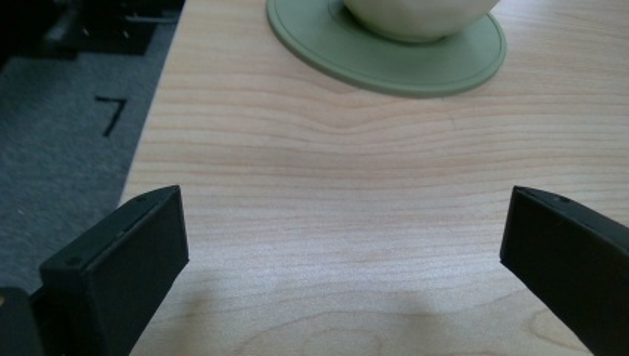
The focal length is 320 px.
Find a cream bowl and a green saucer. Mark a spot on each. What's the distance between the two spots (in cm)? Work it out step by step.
Cream bowl: at (416, 21), depth ≈ 17.0 cm
Green saucer: at (439, 68), depth ≈ 18.4 cm
Offset across the image ≈ 2.7 cm
Depth offset = 18.4 - 17.0 = 1.4 cm
Distance = √(offset across the image² + depth offset²) = √(2.7² + 1.4²) = 3.0 cm
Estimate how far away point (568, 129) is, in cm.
17.3
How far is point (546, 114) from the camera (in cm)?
17.8
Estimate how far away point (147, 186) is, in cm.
12.6
